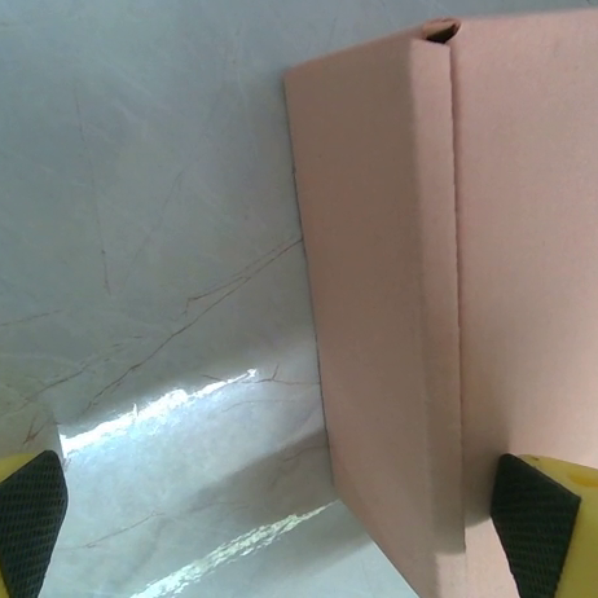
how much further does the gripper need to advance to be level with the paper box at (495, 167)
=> around 0.005m
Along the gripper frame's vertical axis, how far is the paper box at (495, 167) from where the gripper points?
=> 0.056m up
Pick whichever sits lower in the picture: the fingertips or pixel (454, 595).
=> pixel (454, 595)
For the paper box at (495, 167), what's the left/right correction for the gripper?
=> 0.031m right
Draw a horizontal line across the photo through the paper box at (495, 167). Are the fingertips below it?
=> yes
